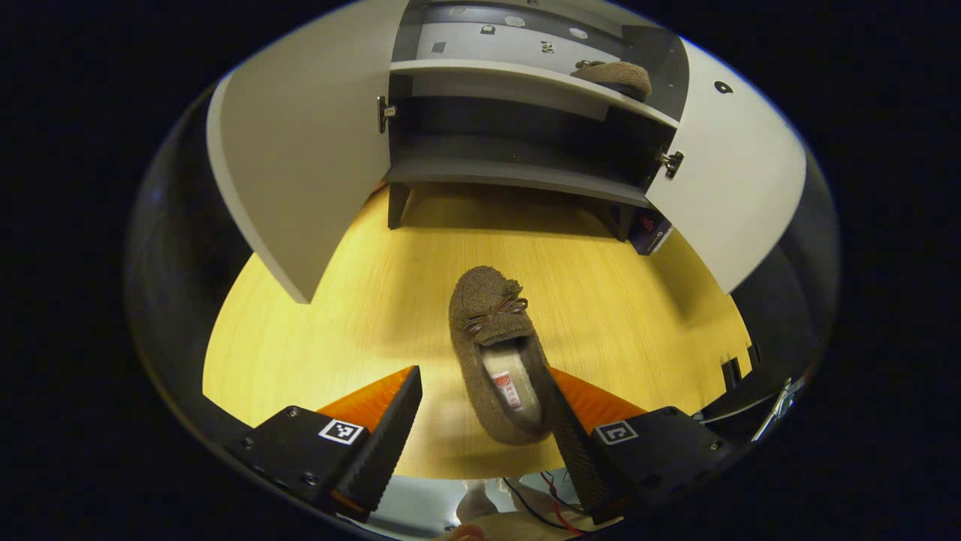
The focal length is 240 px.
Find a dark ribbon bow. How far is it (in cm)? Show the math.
Pixel: (515, 305)
Opposite edges: (463, 329), (525, 299)
Size in the image = √((525 - 463)² + (329 - 299)²) = 69 px
Physical size ≈ 7.0 cm
Depth = focal length × physical size / size in the image = 240 × 7.0 / 69 = 24.3 cm
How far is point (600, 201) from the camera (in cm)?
53.3
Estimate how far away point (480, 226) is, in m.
0.413
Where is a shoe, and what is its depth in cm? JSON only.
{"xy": [495, 340], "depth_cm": 20.9}
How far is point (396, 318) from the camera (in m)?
0.282
